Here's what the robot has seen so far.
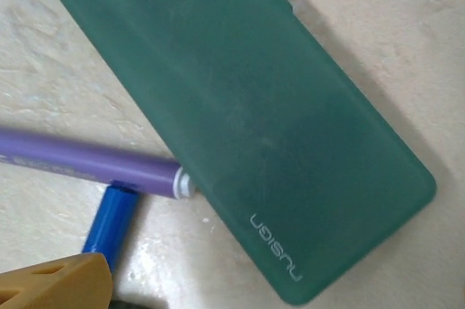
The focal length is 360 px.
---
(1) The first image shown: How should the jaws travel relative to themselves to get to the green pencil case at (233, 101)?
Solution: 2.1cm to the left, 2.7cm up and 5.8cm forward in the hand's frame.
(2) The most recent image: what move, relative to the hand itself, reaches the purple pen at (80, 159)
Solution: Roughly 8.6cm to the left, 0.1cm up and 5.7cm forward.
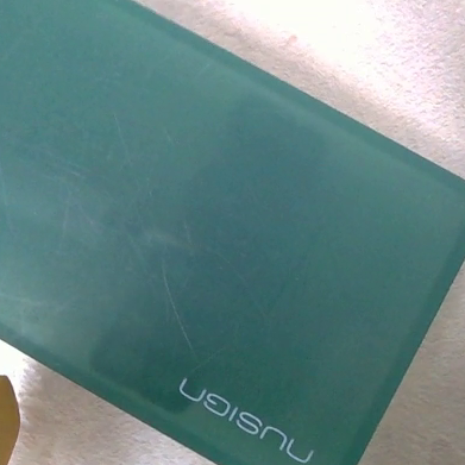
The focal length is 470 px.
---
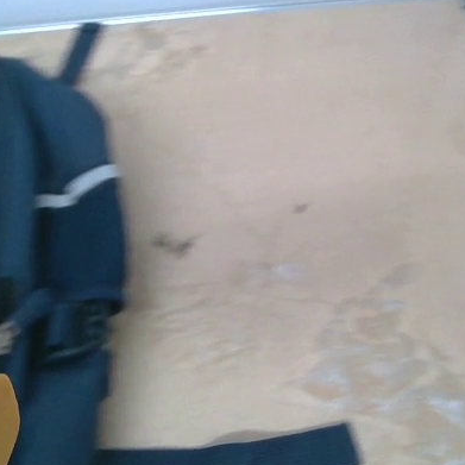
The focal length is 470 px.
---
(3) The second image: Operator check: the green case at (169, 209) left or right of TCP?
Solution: Left for the green case at (169, 209).
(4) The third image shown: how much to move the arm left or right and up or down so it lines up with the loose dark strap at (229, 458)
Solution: 1.3cm to the left and 16.7cm down to line up with the loose dark strap at (229, 458).
